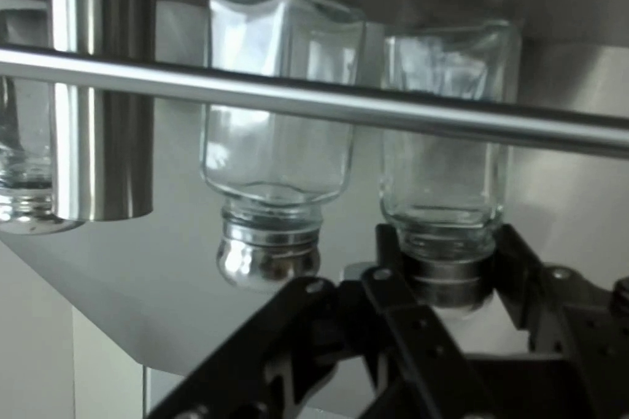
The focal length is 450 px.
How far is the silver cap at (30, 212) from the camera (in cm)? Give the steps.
Real size ≈ 1.9 cm
Edge pixels: (27, 234), (35, 188)
Apparent size = √((35 - 27)² + (234 - 188)²) = 47 px
Depth = focal length · real size / apparent size = 450 · 1.9 / 47 = 18.2 cm
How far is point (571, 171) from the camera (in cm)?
21.4
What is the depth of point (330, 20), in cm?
12.7
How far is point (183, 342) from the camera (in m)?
0.37
